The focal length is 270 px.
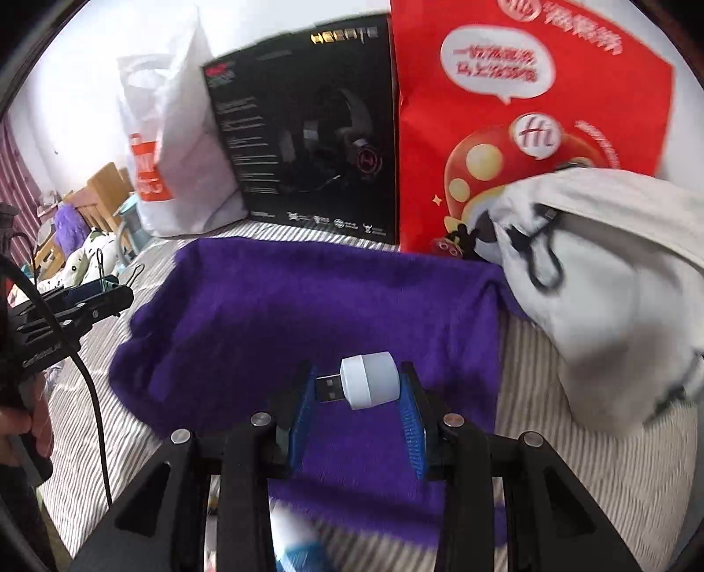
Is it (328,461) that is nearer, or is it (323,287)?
(328,461)

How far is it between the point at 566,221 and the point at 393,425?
6.63 inches

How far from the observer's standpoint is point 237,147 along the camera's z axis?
25.3cm

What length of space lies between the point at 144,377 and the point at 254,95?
0.983 feet

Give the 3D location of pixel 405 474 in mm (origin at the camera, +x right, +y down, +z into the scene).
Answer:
(31, 114, 148)

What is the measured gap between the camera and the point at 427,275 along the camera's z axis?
0.23 m

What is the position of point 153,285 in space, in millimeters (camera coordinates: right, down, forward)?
(-286, -19, 301)

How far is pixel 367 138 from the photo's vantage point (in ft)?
0.66

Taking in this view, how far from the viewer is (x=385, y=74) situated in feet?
0.49

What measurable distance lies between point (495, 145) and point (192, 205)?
1.130 feet

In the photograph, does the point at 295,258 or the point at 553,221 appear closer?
the point at 553,221

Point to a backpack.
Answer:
(616, 285)

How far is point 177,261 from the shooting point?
26.5cm

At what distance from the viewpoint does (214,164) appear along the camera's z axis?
27.0cm

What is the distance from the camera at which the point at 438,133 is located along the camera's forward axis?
16.2cm

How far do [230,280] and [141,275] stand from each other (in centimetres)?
20.2

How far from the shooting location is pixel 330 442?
170mm

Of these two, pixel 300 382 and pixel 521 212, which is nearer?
pixel 300 382
